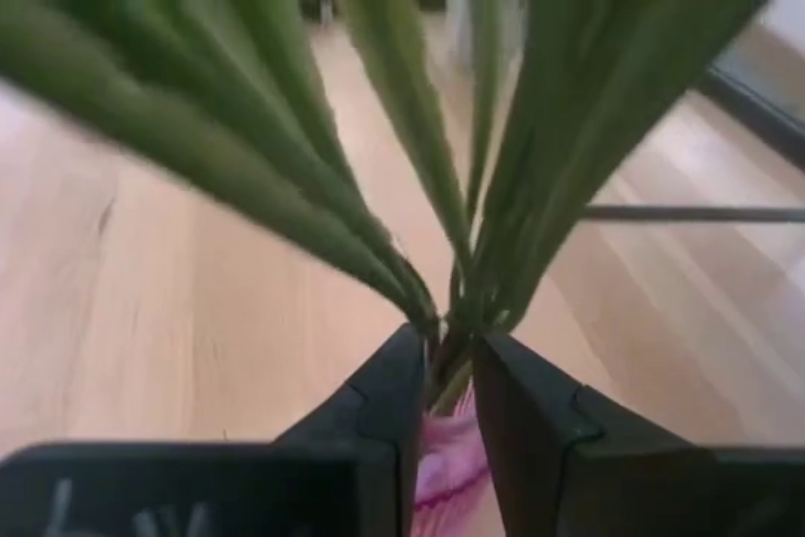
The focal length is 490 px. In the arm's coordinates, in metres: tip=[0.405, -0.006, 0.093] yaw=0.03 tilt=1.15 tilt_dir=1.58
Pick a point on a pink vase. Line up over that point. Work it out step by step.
Pink vase: at (453, 463)
Where the gripper would land: (438, 414)
Offset right in the image ≈ 0.005 m
Offset up in the image ≈ -0.009 m
Image right, in the arm's axes = (cos(yaw), sin(yaw)) = (cos(0.03), sin(0.03)) = (1.000, 0.030)
Image up, in the arm's axes = (-sin(yaw), cos(yaw)) = (-0.030, 1.000)
Move = offset right · image right + offset up · image up = 0.005 · (1.000, 0.030) + (-0.009) · (-0.030, 1.000) = (0.005, -0.009) m
Target = tip + move = (0.405, -0.006) + (0.005, -0.009) = (0.410, -0.015) m
Distance to move = √(0.005² + (-0.009)²) = 0.010 m
Already lined up (within 0.02 m)? 0.010 < 0.02, so yes
